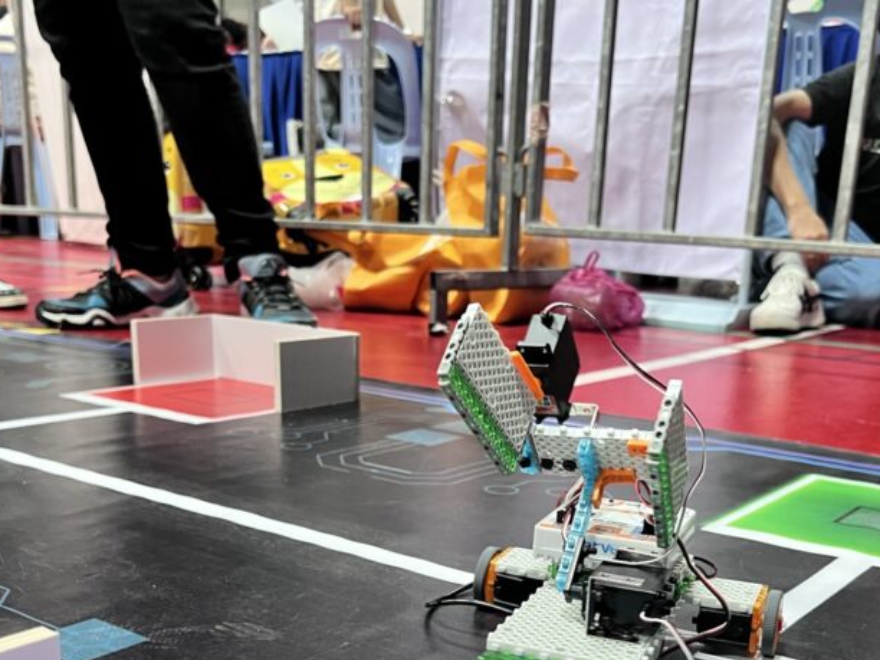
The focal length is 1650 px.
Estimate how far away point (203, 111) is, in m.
2.432
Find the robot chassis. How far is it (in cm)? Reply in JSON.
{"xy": [593, 531], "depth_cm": 108.7}
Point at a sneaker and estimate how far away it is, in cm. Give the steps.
Pixel: (120, 301)
Edges: (38, 312), (189, 292)
Apparent size = √((189 − 38)² + (312 − 292)²) = 152 px
Physical size ≈ 24.2 cm
Distance from the camera = focal length × physical size ÷ apparent size = 1650 × 24.2 ÷ 152 = 262.7 cm
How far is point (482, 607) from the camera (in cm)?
118.5
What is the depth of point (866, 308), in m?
3.154
